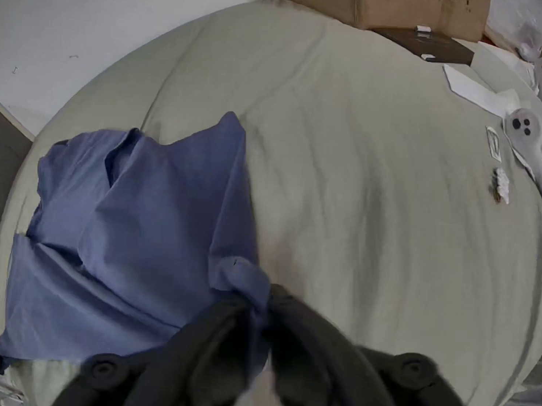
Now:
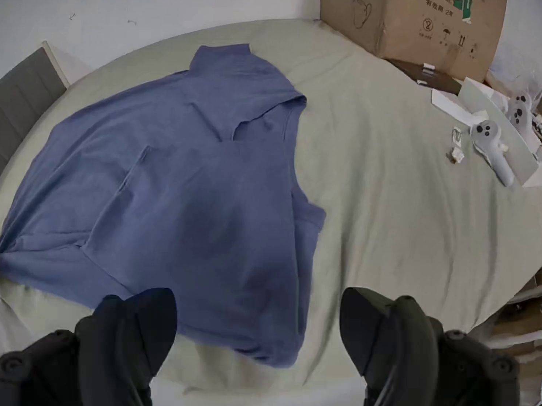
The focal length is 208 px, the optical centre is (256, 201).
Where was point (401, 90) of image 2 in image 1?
[407, 76]
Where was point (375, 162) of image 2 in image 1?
[395, 256]
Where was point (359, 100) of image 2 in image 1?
[354, 115]
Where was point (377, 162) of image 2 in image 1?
[399, 253]
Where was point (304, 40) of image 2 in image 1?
[261, 27]
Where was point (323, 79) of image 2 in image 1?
[293, 85]
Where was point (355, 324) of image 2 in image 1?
on the gripper
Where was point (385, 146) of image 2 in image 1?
[410, 211]
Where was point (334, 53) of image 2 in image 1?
[302, 37]
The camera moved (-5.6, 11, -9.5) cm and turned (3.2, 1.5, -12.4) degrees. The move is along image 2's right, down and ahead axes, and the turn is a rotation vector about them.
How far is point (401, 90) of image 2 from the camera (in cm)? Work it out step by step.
In image 1: (407, 76)
Lens distortion: too large to triangulate
Depth ≈ 30.7 cm
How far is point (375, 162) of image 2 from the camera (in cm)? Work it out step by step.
In image 1: (395, 256)
Lens distortion: too large to triangulate
Depth ≈ 21.4 cm
